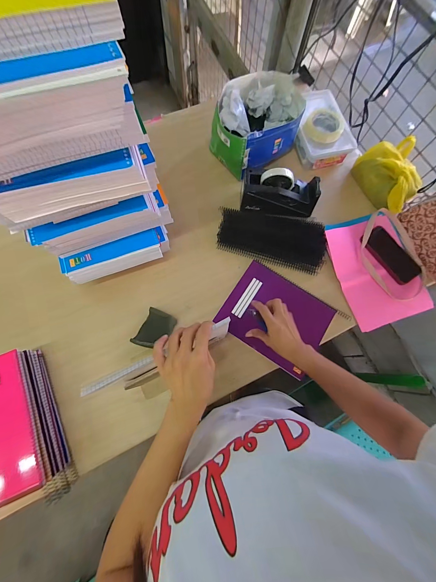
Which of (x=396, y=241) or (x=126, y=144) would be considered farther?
(x=396, y=241)

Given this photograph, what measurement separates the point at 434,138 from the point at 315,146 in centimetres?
29.2

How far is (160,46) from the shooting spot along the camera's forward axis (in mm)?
2035

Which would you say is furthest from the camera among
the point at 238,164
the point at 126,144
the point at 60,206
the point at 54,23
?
the point at 238,164

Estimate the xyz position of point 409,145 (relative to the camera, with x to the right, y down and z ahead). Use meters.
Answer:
(0.528, -0.401, 0.674)

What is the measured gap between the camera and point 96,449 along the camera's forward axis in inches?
21.20

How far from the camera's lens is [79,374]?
611 millimetres

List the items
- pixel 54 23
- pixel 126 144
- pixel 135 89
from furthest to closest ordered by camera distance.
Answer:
pixel 135 89 > pixel 126 144 > pixel 54 23

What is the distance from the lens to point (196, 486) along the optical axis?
230 millimetres

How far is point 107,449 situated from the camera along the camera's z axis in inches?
21.19

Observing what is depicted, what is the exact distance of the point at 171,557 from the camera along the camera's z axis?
0.190 metres

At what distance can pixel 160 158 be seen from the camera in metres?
0.745

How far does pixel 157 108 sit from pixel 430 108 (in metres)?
2.013

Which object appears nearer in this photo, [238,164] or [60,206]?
[60,206]

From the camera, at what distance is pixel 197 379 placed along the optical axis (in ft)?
1.141

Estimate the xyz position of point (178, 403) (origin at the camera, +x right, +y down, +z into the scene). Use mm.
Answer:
(-57, 164, 356)

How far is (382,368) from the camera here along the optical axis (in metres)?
1.126

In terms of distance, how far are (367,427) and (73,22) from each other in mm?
598

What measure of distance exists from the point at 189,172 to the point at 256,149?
0.231 m

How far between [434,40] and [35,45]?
810 millimetres

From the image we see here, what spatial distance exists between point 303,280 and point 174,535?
578mm

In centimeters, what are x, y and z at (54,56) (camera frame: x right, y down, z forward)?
(-13.9, -19.9, 20.8)

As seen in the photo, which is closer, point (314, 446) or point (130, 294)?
point (314, 446)
